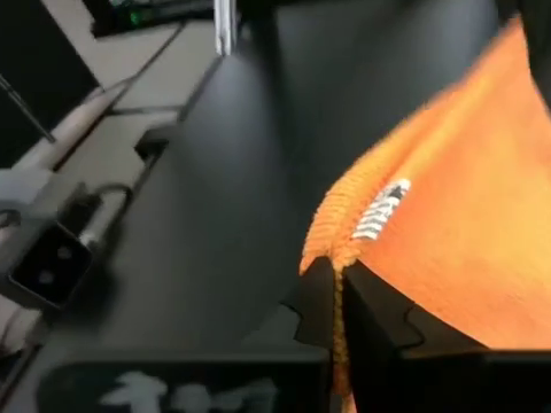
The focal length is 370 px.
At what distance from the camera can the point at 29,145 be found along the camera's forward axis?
2212 millimetres

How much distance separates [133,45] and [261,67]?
288.2 cm

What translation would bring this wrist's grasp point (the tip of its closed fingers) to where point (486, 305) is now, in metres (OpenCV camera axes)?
(0.072, 0.023, 0.042)

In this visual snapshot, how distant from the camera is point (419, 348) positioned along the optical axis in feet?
0.183

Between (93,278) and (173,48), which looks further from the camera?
(173,48)

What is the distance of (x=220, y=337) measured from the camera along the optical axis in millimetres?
206

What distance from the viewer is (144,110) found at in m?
2.174

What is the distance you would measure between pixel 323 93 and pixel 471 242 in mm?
214

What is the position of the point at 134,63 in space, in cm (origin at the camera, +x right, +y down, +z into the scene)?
(-98.8, -100.9, 266.9)

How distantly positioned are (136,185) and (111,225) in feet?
0.141

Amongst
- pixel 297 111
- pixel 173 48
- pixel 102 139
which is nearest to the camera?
pixel 297 111

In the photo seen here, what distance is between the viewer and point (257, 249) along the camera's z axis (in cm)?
23.9

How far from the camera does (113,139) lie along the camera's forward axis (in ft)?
6.712

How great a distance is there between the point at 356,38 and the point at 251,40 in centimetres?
13.3

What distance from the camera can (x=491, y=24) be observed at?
333 mm

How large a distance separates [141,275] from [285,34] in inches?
12.89

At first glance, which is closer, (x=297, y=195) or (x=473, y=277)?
(x=473, y=277)

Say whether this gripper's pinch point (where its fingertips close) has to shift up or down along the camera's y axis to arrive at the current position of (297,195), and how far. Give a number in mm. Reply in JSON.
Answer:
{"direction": "up", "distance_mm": 26}

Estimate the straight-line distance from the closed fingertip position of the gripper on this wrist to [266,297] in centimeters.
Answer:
11.3

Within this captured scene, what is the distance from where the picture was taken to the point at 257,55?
0.420m

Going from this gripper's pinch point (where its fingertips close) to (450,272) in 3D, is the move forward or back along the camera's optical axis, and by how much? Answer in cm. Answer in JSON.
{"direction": "forward", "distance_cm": 4.6}

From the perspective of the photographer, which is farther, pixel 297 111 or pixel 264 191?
pixel 297 111

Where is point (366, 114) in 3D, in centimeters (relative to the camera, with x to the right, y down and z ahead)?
(7.4, -7.5, 29.8)

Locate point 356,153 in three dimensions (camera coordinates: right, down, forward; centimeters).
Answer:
(6.0, -3.9, 27.1)

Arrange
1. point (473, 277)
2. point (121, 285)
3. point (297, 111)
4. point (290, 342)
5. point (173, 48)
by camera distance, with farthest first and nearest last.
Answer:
point (173, 48)
point (297, 111)
point (121, 285)
point (473, 277)
point (290, 342)

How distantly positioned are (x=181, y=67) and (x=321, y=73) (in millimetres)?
2298

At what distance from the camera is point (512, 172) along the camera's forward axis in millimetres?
180
